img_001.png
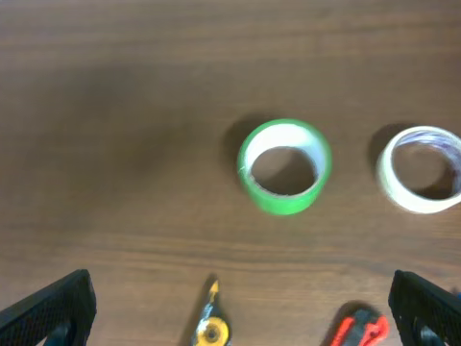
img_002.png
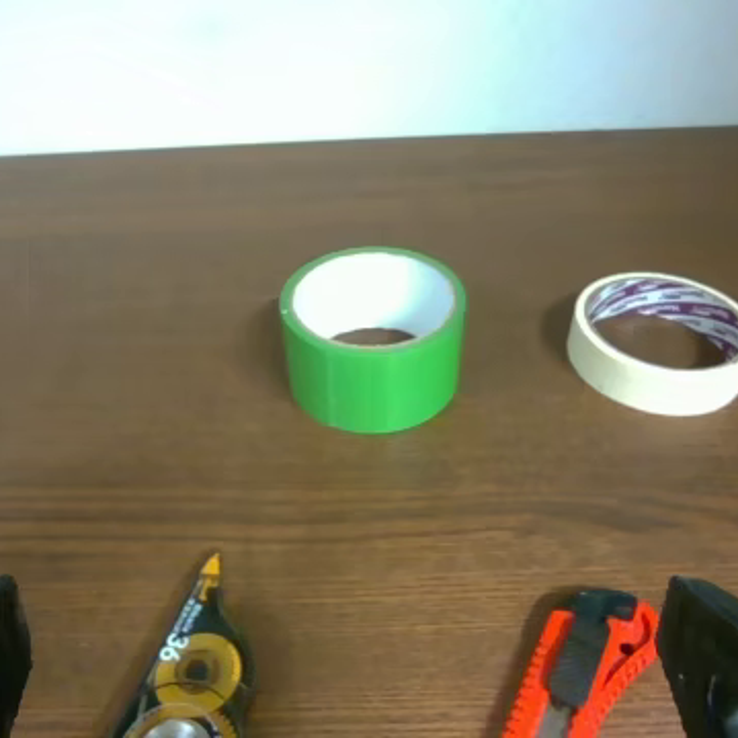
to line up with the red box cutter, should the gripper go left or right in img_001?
Right
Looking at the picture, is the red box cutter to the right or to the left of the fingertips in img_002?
Right
